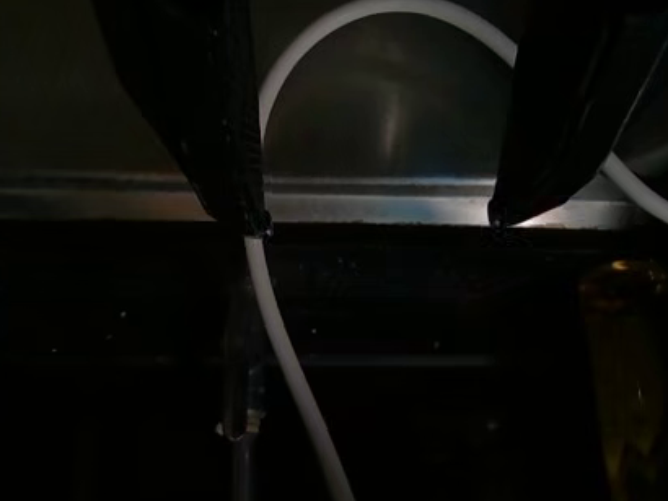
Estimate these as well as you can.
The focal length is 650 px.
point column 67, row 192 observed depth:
16 inches.
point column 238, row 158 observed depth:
4 inches.
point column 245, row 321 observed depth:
15 inches.
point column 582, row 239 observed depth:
17 inches.
